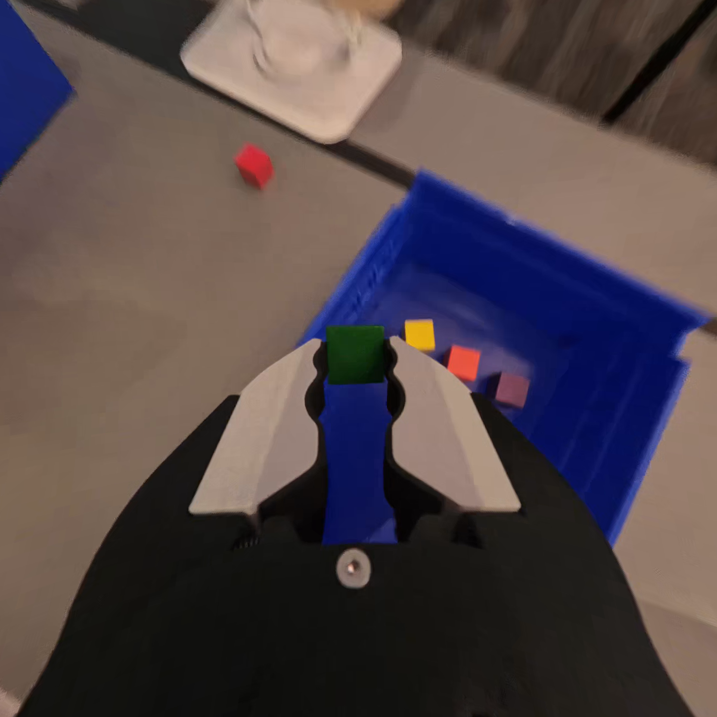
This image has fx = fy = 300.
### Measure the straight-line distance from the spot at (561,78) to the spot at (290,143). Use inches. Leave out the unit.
60.7

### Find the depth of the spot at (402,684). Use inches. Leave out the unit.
1.5

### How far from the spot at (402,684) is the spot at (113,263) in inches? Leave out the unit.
15.9

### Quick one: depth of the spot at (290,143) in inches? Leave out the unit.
13.3

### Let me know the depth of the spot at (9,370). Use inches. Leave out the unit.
11.6

